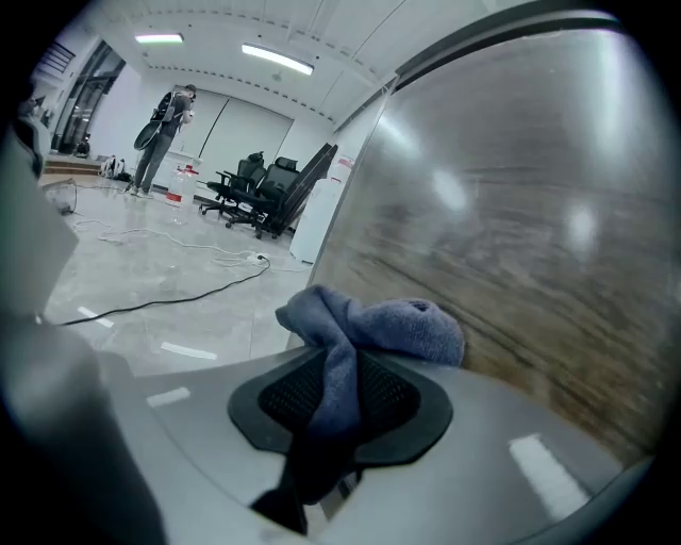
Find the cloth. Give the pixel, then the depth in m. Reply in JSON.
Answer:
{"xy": [372, 324], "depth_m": 0.096}

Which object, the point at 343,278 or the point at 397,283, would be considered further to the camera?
the point at 343,278

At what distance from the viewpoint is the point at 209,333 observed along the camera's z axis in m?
0.370

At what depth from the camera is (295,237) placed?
62.45 inches

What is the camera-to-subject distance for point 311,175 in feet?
7.014

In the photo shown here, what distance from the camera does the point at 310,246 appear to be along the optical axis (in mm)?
1497

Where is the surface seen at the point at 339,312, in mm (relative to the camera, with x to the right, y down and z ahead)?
(-4, 29, 106)

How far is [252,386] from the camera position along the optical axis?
0.047 m

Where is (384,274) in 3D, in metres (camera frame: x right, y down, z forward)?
(0.029, 0.003, 0.116)

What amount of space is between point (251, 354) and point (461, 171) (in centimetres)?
55.2

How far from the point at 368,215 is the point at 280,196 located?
2032 mm

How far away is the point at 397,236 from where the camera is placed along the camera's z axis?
0.114 meters

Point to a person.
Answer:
(171, 127)

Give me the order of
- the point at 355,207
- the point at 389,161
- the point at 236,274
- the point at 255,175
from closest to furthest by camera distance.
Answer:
the point at 389,161 < the point at 355,207 < the point at 236,274 < the point at 255,175

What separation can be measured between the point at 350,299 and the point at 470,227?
0.085 meters

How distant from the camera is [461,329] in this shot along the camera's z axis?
74 millimetres

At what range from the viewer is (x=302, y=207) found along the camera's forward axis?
2326 millimetres

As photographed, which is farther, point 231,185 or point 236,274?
point 231,185

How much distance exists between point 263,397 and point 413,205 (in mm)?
138
